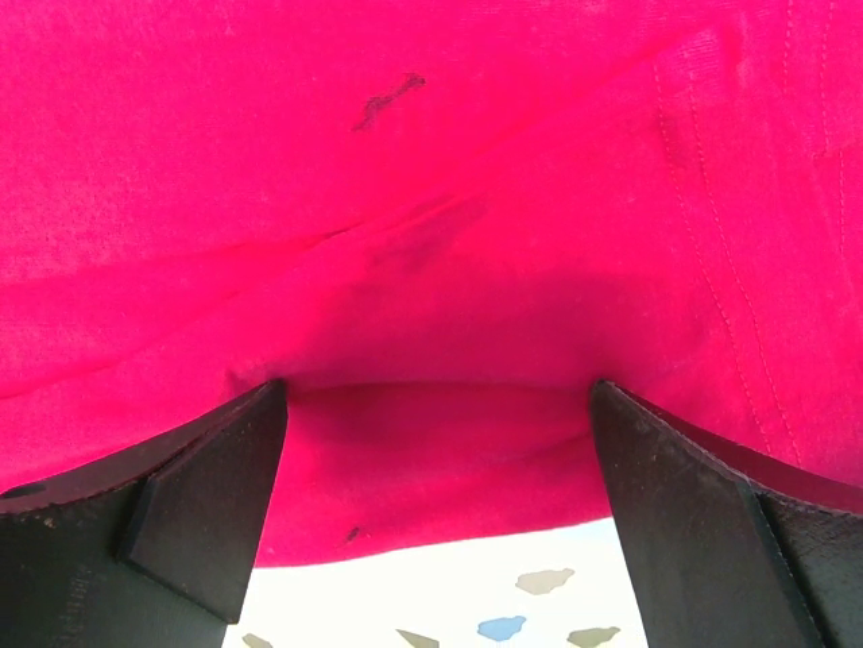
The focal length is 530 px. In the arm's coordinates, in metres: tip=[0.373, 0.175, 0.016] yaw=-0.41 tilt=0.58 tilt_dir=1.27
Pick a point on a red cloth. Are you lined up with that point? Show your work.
Red cloth: at (441, 215)
Going straight down, the gripper lands at: (439, 387)
Gap right in the picture ≈ 0.001 m
Gap up in the picture ≈ 0.050 m
Picture right, in the arm's axes = (cos(yaw), sin(yaw)) = (cos(-0.41), sin(-0.41)) = (0.917, -0.399)
Picture up, in the arm's axes = (-sin(yaw), cos(yaw)) = (0.399, 0.917)
Move = gap right × picture right + gap up × picture up = 0.001 × (0.917, -0.399) + 0.050 × (0.399, 0.917) = (0.021, 0.045) m
New position = tip + move = (0.373, 0.175) + (0.021, 0.045) = (0.394, 0.220) m
Distance to move = √(0.021² + 0.045²) = 0.050 m
Lined up (within 0.02 m)? 0.050 ≥ 0.02, so no
